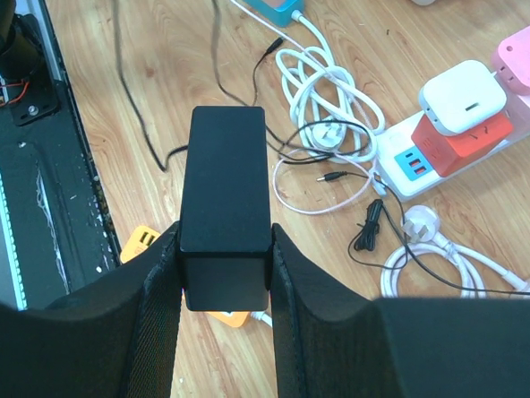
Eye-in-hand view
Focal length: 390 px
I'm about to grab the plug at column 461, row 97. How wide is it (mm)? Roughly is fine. 69
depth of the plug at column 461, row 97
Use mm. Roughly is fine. 353
